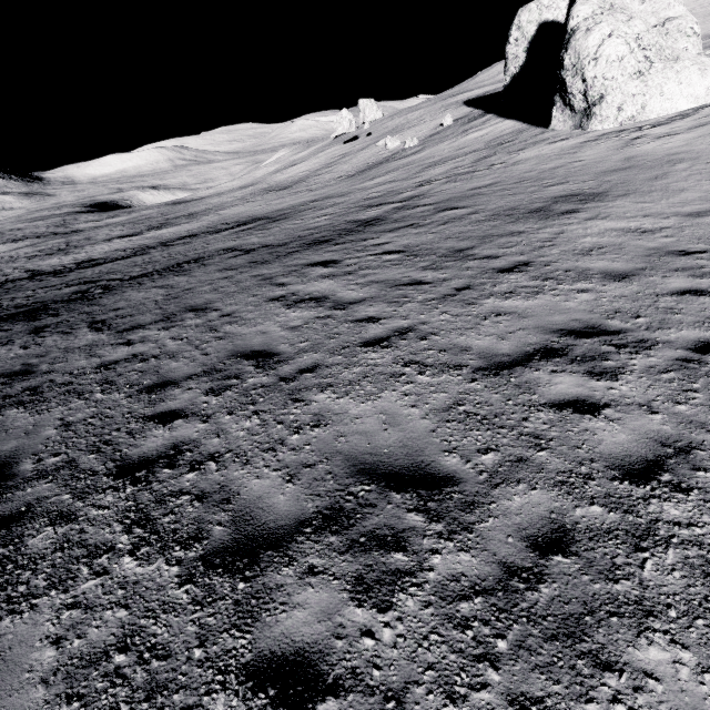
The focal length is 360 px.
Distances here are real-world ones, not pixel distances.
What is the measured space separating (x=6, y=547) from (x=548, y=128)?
29593mm

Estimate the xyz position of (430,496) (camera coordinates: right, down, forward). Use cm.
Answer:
(78, 144, 362)

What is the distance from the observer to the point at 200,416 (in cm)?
537

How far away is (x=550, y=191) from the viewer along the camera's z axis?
1338 cm

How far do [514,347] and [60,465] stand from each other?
6.87m

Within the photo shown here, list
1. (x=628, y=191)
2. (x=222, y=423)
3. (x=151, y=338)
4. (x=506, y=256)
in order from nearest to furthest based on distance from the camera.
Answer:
(x=222, y=423) < (x=151, y=338) < (x=506, y=256) < (x=628, y=191)

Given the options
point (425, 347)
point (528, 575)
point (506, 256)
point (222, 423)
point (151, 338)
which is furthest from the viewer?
point (506, 256)

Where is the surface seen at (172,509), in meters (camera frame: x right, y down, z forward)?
(-2.02, 1.72, 3.94)

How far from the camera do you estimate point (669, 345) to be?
5188 millimetres

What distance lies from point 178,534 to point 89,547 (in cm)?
92

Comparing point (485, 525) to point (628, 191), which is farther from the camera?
point (628, 191)

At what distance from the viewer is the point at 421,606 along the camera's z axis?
279 centimetres

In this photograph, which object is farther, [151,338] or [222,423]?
[151,338]

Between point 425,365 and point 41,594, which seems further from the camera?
point 425,365

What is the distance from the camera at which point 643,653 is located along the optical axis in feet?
7.78

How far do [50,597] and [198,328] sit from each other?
6138mm

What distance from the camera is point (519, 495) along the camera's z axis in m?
3.50

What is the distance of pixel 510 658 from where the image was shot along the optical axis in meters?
2.44

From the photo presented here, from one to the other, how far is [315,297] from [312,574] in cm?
688

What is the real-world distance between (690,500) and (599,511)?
2.68ft

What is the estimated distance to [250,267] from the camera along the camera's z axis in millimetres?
13195

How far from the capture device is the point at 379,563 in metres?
3.12

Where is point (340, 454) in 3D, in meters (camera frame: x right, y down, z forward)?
(-0.18, 1.20, 4.30)
